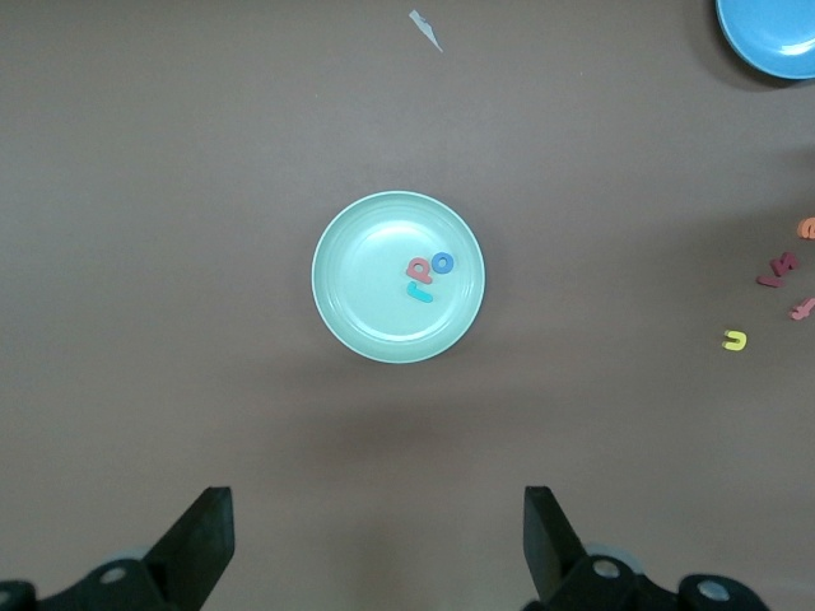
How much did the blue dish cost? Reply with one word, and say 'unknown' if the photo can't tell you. Unknown
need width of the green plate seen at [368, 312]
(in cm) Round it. 20 cm
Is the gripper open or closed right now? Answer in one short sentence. The gripper is open, with its two fingers wide apart.
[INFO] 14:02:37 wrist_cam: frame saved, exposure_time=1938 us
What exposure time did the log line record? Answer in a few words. 1938 us
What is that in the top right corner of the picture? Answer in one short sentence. It is a blue dish, partly cut off by the edge of the picture.
